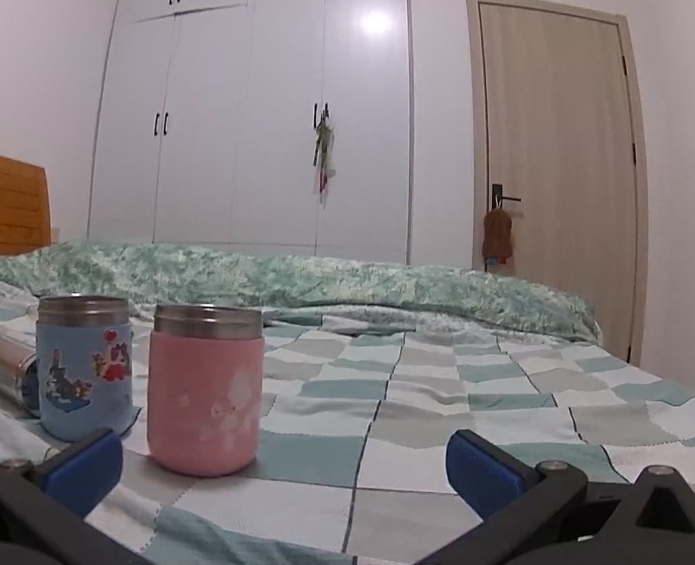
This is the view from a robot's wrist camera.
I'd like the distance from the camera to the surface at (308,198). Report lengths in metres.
2.334

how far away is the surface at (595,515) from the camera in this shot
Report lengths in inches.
3.2

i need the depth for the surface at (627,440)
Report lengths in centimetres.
38.0

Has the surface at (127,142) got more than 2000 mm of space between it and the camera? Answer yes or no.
Yes.

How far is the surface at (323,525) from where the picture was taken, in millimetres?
248

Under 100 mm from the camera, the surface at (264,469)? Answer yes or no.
No.

